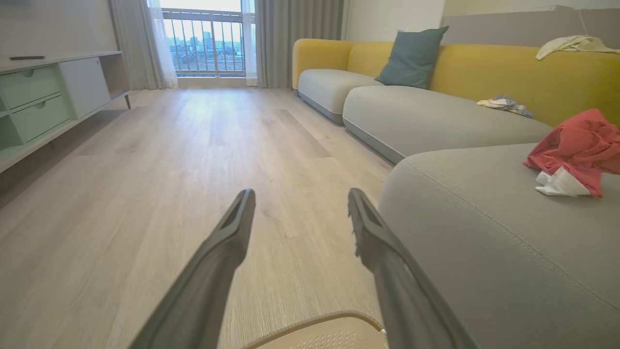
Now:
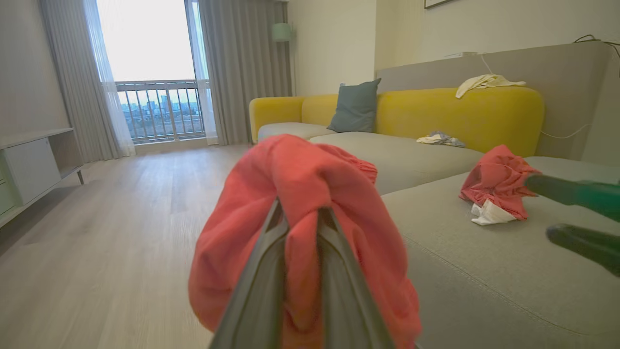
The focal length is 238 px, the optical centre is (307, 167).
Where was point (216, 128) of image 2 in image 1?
[257, 68]
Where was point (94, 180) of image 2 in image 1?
[140, 106]
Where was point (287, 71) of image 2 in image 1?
[337, 11]
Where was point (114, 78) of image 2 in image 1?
[161, 4]
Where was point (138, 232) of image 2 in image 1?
[179, 157]
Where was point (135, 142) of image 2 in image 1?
[178, 74]
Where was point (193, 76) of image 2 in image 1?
[239, 9]
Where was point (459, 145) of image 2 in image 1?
[526, 115]
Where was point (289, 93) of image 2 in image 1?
[338, 36]
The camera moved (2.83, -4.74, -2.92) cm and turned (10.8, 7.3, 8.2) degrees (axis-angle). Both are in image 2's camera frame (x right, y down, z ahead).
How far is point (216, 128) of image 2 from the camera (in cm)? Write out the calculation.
Same point in image 1: (257, 68)
Lens distortion: small
Without the rotation = (257, 68) rotated by (-10.8, -7.3, -8.2) degrees = (218, 125)
Disparity in y = 125 - 128 = -3 px, too small to triangulate
Depth by eye: about 360.3 cm
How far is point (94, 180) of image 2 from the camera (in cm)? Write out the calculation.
Same point in image 1: (140, 106)
Lens distortion: too large to triangulate
Depth by eye: about 213.6 cm
